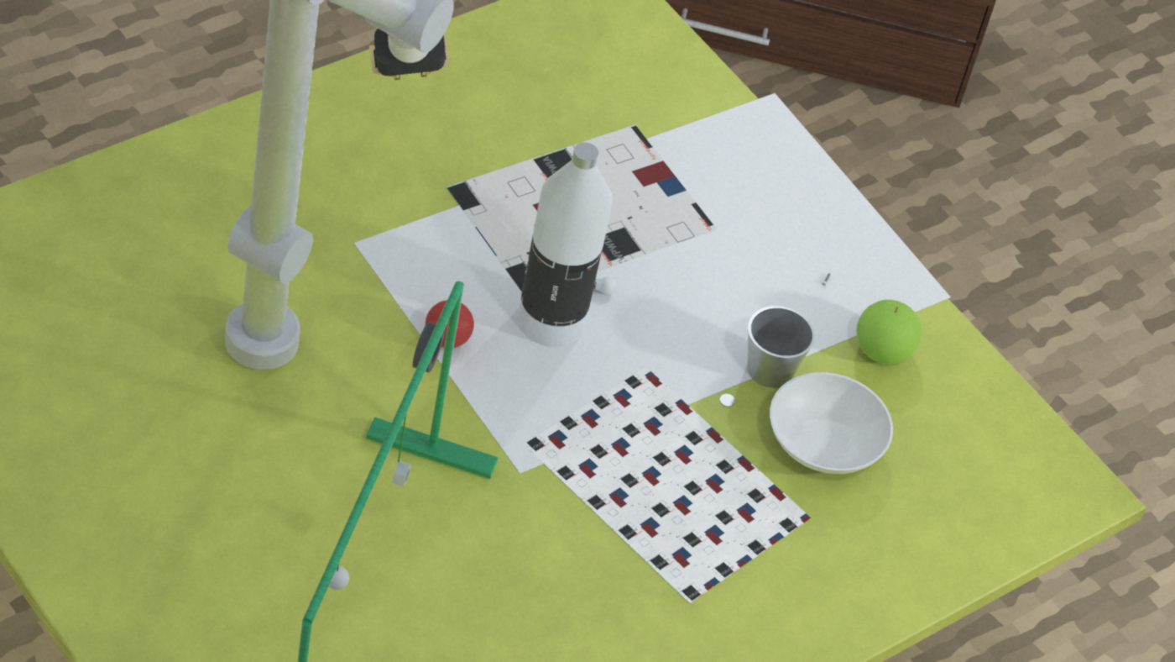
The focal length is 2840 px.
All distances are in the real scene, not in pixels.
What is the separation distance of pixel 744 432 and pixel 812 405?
0.10m

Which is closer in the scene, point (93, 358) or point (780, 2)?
point (93, 358)

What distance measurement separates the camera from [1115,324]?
15.348ft

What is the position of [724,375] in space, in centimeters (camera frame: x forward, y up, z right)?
(360.6, -5.7, 17.4)

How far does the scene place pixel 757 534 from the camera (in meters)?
3.45

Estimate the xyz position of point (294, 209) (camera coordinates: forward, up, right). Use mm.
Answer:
(3332, 142, -344)

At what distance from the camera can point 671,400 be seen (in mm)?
3567

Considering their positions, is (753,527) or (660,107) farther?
(660,107)

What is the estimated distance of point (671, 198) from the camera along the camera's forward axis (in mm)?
3796

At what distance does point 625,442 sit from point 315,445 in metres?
0.38

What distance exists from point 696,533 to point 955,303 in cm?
134.2

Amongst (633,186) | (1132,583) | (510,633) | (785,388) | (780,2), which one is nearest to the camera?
(510,633)

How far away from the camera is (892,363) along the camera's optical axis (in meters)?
3.64

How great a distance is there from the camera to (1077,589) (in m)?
4.31

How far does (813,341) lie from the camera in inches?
140.34

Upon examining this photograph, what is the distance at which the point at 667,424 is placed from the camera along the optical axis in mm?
3540

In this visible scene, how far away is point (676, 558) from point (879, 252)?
60.5cm
